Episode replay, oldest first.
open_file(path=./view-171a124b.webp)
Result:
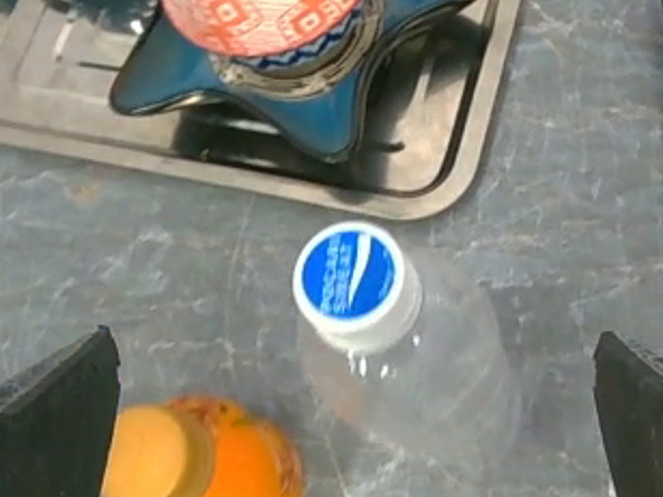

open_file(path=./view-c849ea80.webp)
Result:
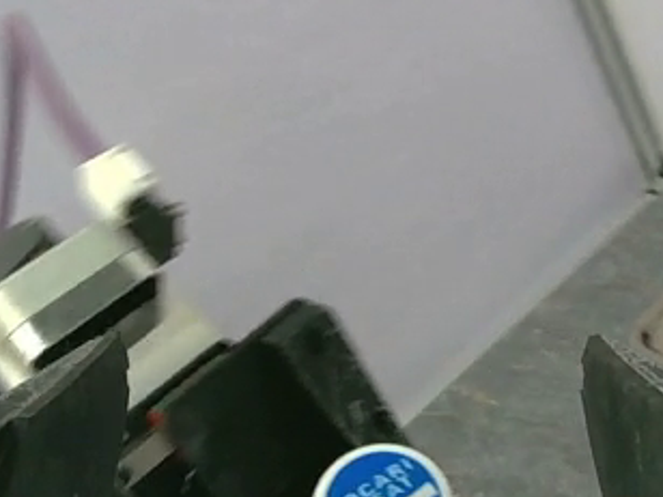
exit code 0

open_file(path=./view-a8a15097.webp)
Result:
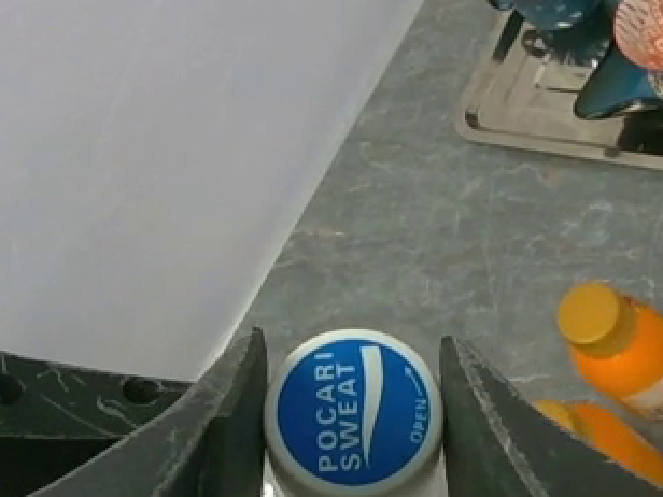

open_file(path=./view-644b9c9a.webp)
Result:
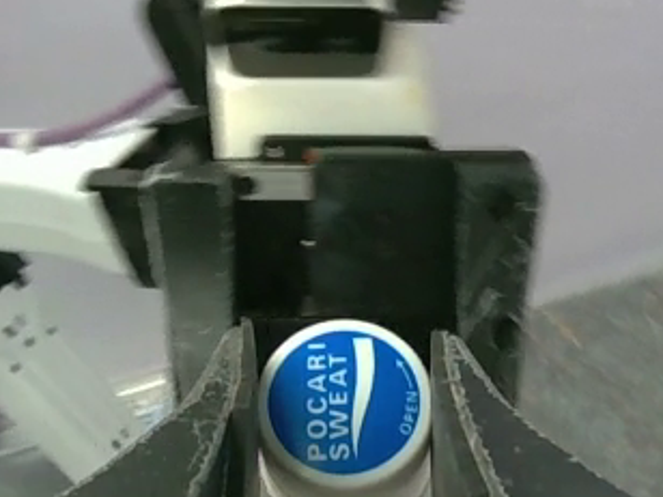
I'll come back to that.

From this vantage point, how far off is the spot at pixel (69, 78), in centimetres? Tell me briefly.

Looks like 74.8 cm.

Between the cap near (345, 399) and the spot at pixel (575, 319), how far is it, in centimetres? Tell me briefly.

roughly 77.4 cm

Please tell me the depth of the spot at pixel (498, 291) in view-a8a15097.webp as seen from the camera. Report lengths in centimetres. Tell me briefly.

Roughly 67.4 cm.

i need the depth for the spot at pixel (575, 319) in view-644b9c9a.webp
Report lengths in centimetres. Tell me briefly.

About 86.4 cm from the camera.

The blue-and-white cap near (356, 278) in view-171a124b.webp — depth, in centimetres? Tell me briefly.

21.3 cm or so.

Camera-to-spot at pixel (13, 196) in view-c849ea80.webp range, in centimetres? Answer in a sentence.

I'd estimate 75.4 cm.

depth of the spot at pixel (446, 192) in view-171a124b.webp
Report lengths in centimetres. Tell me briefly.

About 43.5 cm from the camera.

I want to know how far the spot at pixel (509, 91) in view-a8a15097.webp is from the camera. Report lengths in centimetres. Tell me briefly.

Around 76.1 cm.

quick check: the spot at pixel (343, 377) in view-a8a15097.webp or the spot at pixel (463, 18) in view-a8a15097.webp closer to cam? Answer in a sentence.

The spot at pixel (343, 377) in view-a8a15097.webp sits closer.

